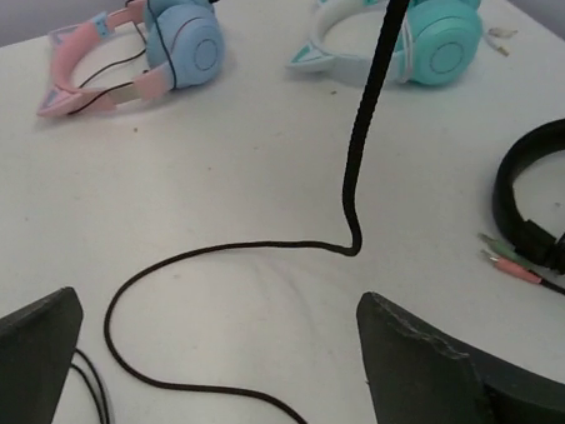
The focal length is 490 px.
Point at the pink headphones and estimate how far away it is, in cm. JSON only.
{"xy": [178, 14], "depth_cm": 50.8}
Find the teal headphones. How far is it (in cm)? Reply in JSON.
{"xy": [441, 30], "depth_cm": 46.4}
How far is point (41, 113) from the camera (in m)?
0.521
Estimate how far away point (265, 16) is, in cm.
63.3
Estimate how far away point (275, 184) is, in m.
0.457
